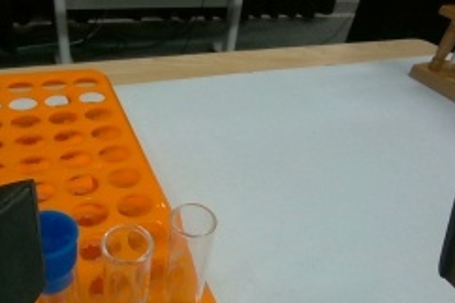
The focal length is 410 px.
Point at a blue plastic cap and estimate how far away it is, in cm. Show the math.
Position in the image: (57, 224)
Edge pixels: (59, 213), (59, 290)
Span in the image = 290 − 213 = 77 px
Real span ≈ 2.1 cm
Distance from the camera = focal length × real span ÷ span in the image = 410 × 2.1 ÷ 77 = 11.2 cm
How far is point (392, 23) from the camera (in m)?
1.371
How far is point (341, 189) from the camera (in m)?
0.316
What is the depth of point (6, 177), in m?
0.213
